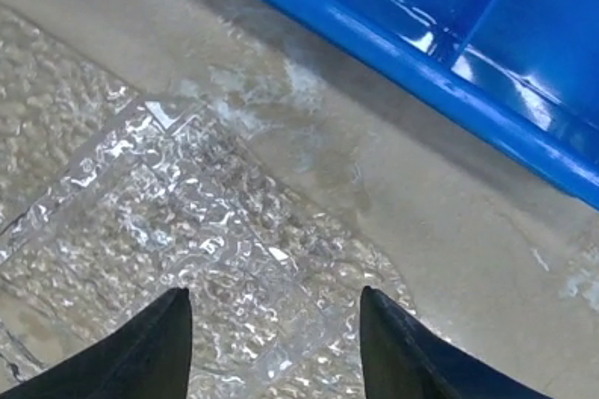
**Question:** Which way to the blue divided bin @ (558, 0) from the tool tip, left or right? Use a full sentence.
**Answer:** Relative to the end effector, the blue divided bin @ (558, 0) falls on the right.

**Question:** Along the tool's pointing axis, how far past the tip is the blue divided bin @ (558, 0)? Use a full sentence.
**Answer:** Depth-wise, along the approach, the blue divided bin @ (558, 0) lies in front of the fingers by 13.8cm.

